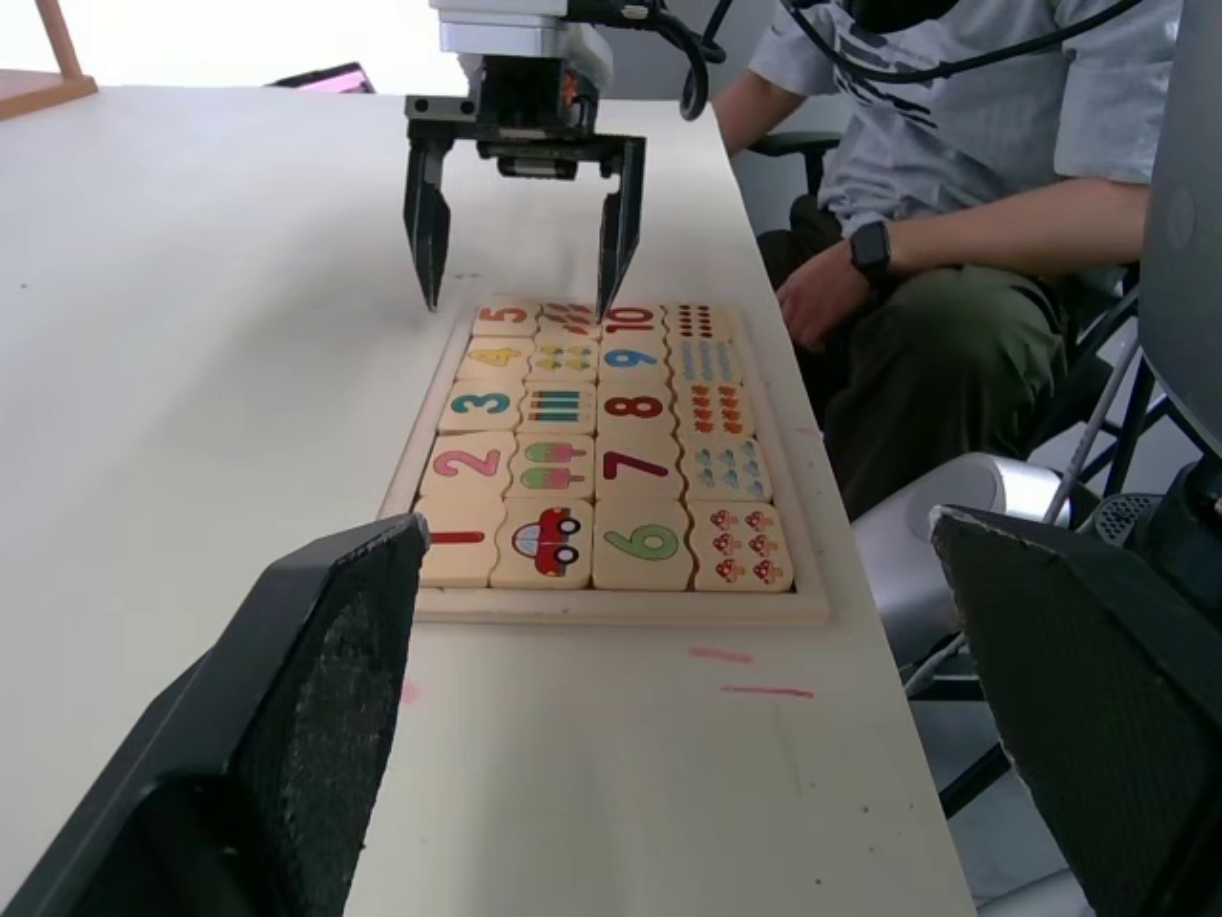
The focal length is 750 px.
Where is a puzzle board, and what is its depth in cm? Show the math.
Position in the image: (596, 469)
Opposite edges: (404, 458), (786, 463)
Size in the image = sqrt((786 - 404)^2 + (463 - 458)^2) = 382 px
True size ≈ 13.0 cm
Depth = focal length * true size / size in the image = 750 * 13.0 / 382 = 25.5 cm
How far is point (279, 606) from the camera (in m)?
0.07
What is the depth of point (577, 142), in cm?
32.1
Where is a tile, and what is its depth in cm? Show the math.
Position in the image: (642, 553)
Opposite edges: (594, 545), (684, 545)
Size in the image = 684 - 594 = 90 px
True size ≈ 2.6 cm
Depth = focal length * true size / size in the image = 750 * 2.6 / 90 = 21.7 cm
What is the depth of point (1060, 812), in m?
0.07
